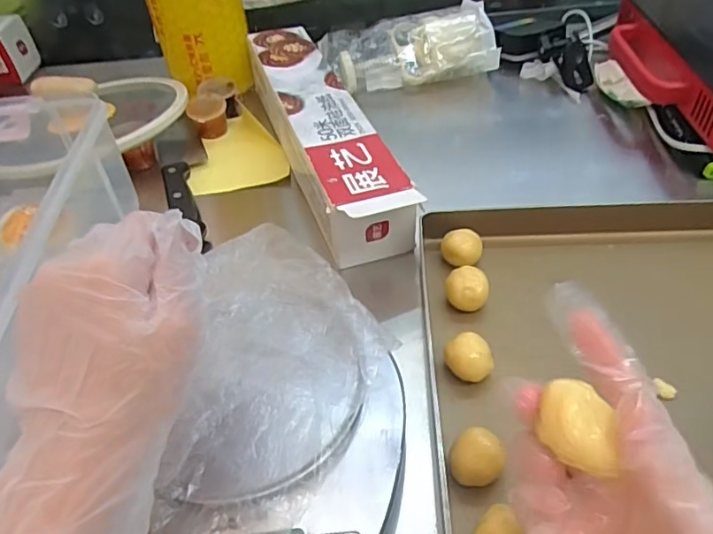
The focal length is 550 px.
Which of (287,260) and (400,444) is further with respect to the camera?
(287,260)

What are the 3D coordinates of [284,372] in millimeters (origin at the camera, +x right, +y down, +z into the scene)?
(-40, 58, 300)

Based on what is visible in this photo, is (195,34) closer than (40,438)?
No

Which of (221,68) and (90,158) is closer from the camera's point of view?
(90,158)

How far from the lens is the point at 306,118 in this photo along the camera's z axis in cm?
45.5

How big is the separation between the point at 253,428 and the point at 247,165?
30.1 centimetres

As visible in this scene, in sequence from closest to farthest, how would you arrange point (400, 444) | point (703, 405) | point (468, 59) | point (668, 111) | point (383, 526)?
point (383, 526)
point (400, 444)
point (703, 405)
point (668, 111)
point (468, 59)

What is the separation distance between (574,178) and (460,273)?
0.170 metres

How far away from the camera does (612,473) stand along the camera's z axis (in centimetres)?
17.8

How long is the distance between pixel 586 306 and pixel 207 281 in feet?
0.763

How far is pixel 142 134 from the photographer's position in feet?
1.634

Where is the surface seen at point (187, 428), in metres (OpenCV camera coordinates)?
(-0.087, 0.083, 0.280)

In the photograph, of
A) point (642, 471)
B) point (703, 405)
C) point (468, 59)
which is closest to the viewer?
point (642, 471)

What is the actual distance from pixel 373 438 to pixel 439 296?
0.123 metres

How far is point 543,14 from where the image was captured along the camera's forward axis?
25.52 inches

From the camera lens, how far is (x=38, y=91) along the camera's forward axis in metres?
0.517

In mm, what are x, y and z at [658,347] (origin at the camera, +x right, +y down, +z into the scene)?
(193, 51, 349)

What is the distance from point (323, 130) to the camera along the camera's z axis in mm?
441

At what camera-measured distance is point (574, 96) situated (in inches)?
22.00

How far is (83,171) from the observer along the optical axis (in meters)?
0.375

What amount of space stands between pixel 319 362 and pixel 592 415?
15.5 cm

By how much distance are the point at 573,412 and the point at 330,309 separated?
0.555ft

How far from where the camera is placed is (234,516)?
24.3cm
